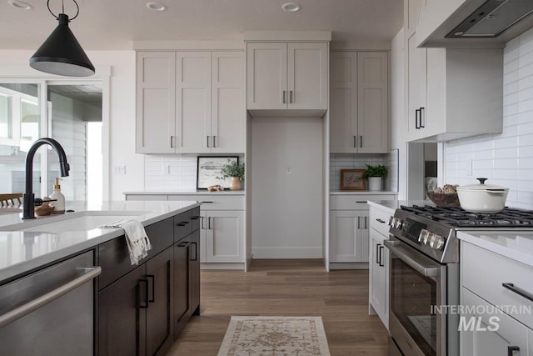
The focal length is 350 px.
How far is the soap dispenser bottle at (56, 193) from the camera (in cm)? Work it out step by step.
Opposite edges: (55, 178), (59, 213)
True size ~ 18.3 cm
Size in the image = sqrt((59 - 55)**2 + (213 - 178)**2) = 35 px
Depth = focal length * true size / size in the image = 350 * 18.3 / 35 = 183.0 cm
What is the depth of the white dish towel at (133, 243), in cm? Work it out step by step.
Opposite edges: (104, 224), (137, 265)
True size ~ 21.9 cm
Size in the image = sqrt((137 - 104)**2 + (265 - 224)**2) = 53 px
Depth = focal length * true size / size in the image = 350 * 21.9 / 53 = 144.6 cm
